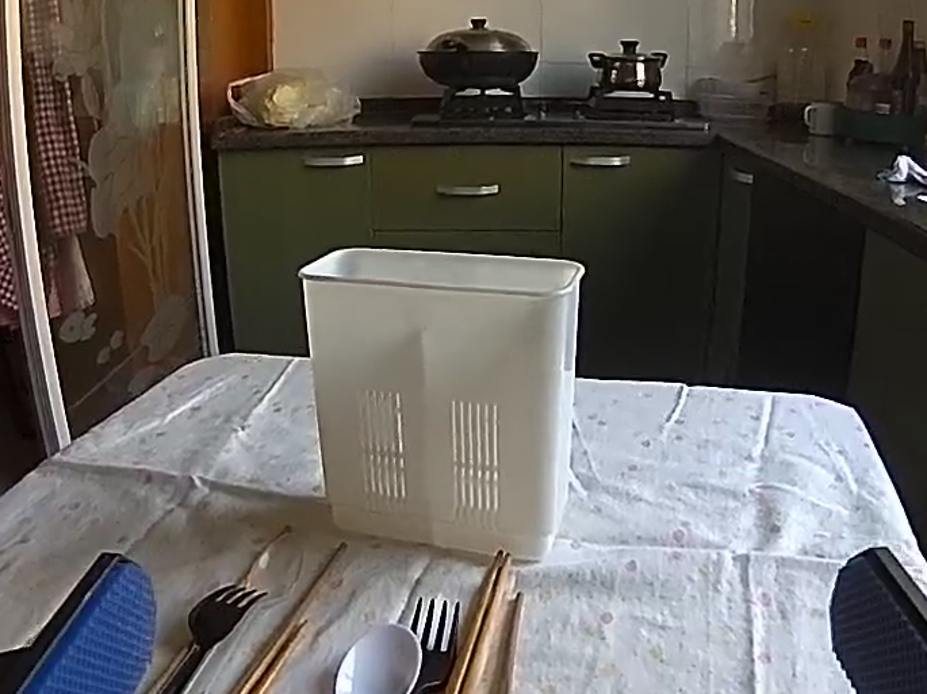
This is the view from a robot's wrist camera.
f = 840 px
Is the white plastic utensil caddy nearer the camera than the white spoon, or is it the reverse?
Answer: white spoon
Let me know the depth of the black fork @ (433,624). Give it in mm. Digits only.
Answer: 393
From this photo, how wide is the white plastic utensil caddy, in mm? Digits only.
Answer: 139
